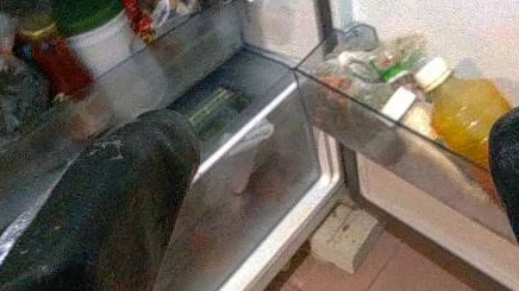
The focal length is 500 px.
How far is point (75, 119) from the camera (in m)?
0.610
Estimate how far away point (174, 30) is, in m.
0.671
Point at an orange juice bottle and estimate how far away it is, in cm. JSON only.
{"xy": [468, 106], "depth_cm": 42.1}
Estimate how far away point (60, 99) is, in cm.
59.1
